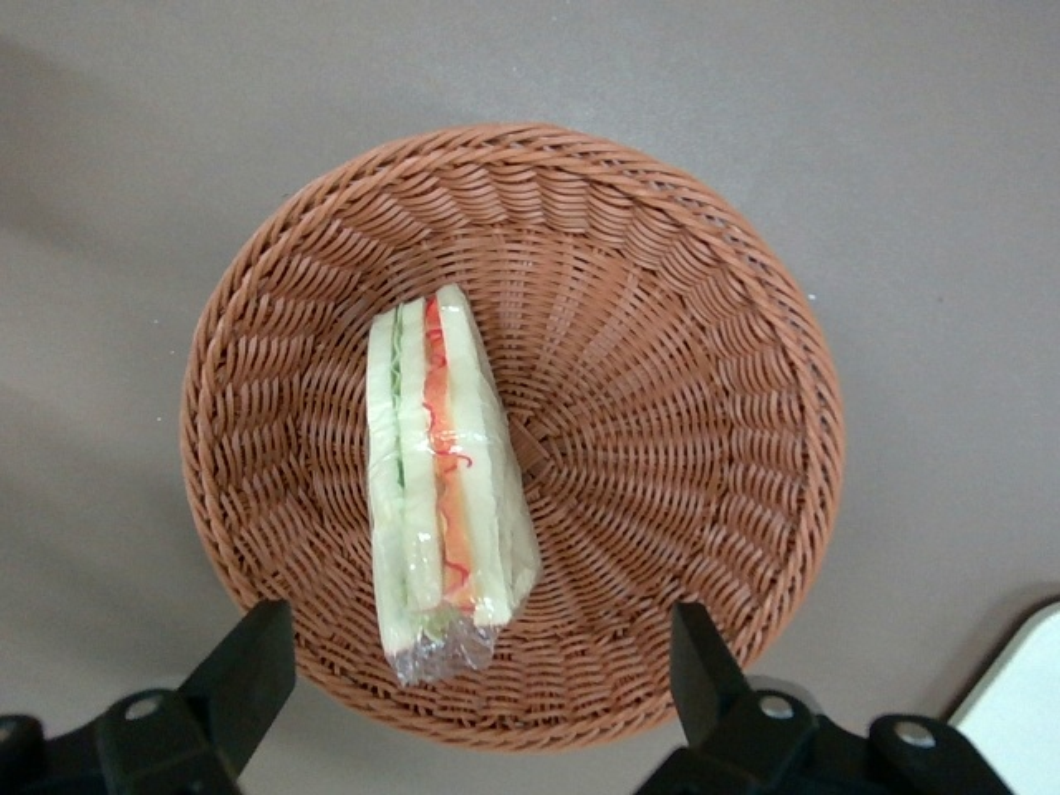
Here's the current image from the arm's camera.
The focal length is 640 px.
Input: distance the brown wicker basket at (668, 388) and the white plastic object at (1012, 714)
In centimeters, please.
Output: 28.0 centimetres
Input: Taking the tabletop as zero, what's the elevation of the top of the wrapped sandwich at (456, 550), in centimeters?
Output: 13.1 centimetres
